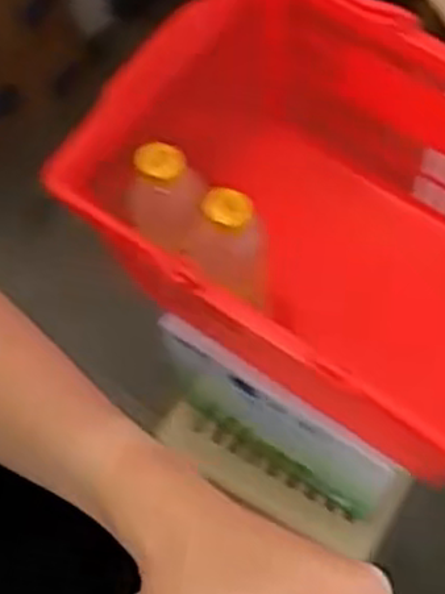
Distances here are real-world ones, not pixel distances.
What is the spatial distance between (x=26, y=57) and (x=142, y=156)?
1.056 m

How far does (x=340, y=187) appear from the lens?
2.954 ft

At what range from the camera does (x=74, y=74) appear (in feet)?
6.089

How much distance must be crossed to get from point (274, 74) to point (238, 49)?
42mm

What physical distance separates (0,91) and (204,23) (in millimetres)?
917

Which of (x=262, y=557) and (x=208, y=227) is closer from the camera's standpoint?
(x=262, y=557)

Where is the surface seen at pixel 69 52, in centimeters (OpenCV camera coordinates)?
(-29.5, -47.3, 177.5)

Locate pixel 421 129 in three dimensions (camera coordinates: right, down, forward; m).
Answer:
(0.179, -0.150, 0.801)

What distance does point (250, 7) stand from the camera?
76.0 centimetres

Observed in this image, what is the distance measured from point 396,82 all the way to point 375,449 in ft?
1.050

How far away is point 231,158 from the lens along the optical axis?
89.8 cm

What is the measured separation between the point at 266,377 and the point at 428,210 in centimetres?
23.0

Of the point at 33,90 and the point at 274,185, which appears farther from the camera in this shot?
the point at 33,90

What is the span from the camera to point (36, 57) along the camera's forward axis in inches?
65.13

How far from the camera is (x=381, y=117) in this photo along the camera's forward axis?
2.683 ft

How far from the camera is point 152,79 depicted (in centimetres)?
75.8

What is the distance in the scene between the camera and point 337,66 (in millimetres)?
795

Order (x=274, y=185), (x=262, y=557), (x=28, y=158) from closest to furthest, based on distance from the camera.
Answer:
(x=262, y=557) → (x=274, y=185) → (x=28, y=158)

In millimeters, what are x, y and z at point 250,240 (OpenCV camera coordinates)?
(21, -42, 676)

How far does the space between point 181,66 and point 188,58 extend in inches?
0.51

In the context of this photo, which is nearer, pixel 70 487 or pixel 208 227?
pixel 70 487

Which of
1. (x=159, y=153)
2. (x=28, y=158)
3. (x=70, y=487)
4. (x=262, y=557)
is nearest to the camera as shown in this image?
(x=262, y=557)

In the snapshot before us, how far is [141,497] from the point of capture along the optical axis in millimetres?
355
